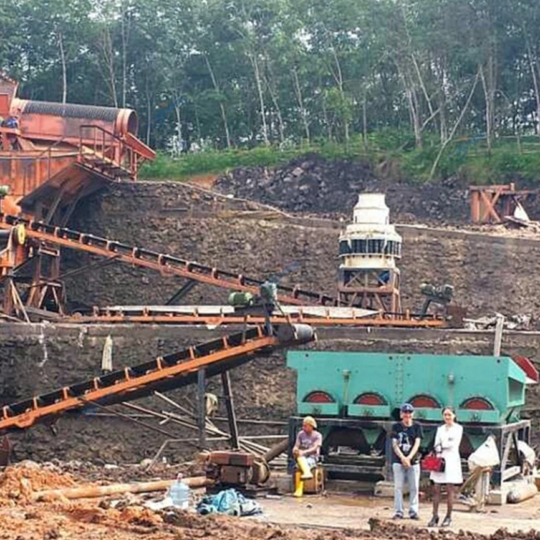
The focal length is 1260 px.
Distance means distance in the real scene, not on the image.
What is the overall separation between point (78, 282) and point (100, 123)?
4677 mm

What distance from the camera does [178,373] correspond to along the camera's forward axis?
57.4ft

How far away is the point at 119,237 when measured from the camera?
33.2m

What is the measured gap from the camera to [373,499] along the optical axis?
13.7 metres

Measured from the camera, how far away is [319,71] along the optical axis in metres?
46.1

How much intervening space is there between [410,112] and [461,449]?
1274 inches

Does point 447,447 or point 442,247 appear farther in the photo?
point 442,247

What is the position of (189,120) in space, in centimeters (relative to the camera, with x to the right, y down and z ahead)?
(-318, -596, 5021)

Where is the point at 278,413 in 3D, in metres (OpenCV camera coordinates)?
(0.15, 2.62, 23.10)

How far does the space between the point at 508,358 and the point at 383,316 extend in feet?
33.2

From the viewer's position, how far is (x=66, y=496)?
518 inches

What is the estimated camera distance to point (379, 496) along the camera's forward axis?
13802 mm

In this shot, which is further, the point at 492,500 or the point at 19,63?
the point at 19,63

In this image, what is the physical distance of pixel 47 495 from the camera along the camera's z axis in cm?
1307

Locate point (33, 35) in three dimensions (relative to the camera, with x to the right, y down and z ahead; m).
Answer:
(-9.35, -9.27, 49.99)

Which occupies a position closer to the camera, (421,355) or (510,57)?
(421,355)

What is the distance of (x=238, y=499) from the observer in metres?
12.4

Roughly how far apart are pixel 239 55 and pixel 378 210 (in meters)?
22.8

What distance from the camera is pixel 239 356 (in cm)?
1725

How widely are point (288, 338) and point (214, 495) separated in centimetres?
416

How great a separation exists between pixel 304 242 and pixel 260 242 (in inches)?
44.7

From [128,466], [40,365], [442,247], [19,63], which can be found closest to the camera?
[128,466]

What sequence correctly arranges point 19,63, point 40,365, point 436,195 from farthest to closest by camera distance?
point 19,63 → point 436,195 → point 40,365
